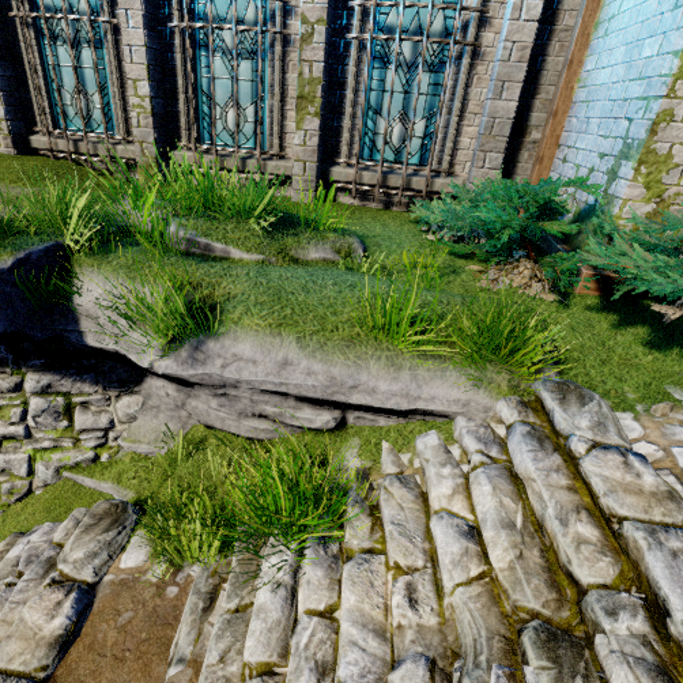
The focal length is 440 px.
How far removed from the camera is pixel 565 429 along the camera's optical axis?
3457 millimetres

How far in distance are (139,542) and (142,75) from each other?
288 inches

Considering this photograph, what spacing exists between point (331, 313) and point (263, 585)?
2.39 metres

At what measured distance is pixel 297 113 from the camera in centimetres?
720

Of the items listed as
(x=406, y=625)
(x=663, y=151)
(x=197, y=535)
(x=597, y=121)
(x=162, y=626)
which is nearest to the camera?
(x=406, y=625)

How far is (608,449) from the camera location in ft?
10.7

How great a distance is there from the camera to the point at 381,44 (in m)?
7.05

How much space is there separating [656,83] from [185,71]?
6898mm

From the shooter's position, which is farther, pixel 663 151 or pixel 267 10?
pixel 267 10

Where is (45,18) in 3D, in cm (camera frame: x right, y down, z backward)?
(-505, -550, -714)

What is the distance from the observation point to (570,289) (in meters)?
5.37

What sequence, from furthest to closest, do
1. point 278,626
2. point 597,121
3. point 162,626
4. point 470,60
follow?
point 470,60, point 597,121, point 162,626, point 278,626

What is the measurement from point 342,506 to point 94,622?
2.31 metres

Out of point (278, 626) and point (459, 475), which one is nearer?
point (278, 626)

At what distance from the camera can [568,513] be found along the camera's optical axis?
2932 millimetres

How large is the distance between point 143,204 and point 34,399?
2.85 meters

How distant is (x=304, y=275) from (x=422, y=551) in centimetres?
295

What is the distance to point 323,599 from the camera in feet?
10.5

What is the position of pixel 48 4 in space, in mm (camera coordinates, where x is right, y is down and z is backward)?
(-5157, -5902, -7363)

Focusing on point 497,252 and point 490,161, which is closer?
point 497,252

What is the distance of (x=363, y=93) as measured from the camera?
23.3ft

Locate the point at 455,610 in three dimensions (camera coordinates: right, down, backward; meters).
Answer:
(0.70, 1.68, -2.75)

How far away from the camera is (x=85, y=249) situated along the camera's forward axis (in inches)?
187
